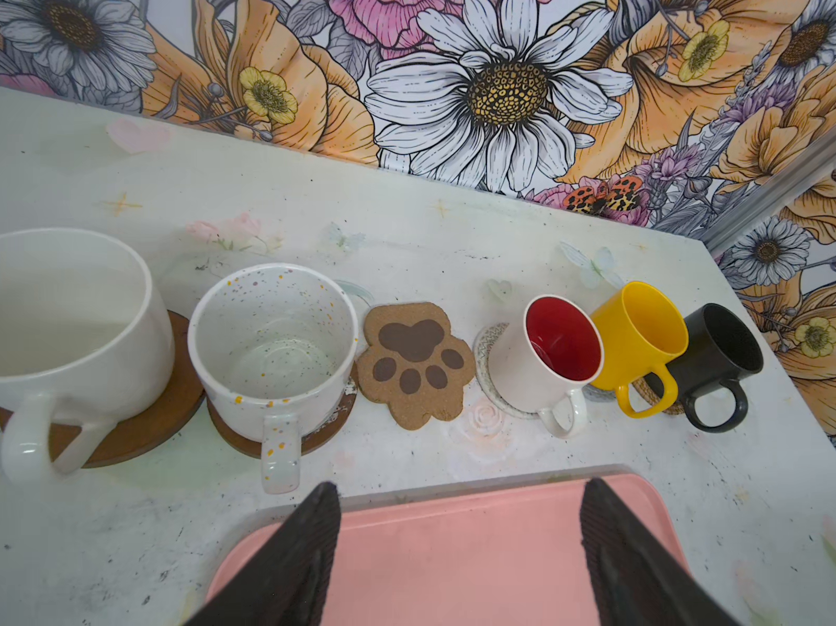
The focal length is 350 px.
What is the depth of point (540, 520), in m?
0.31
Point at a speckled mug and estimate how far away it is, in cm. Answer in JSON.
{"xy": [272, 348], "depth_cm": 28.4}
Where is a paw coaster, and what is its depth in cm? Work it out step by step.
Location: (414, 364)
Endpoints: (402, 426), (429, 302)
Span in the image = sqrt((429 - 402)^2 + (426 - 302)^2) = 127 px
Physical span: about 12.6 cm
Distance from the camera = focal length * physical span / span in the image = 350 * 12.6 / 127 = 34.7 cm
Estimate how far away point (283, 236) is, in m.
0.37
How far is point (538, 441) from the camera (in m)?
0.35
